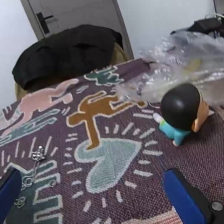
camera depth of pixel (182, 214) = 0.078 metres
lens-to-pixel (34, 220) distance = 0.186 metres
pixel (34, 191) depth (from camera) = 0.230 metres
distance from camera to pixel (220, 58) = 0.228 metres
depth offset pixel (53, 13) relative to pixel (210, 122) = 1.120 metres
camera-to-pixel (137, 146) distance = 0.259 metres
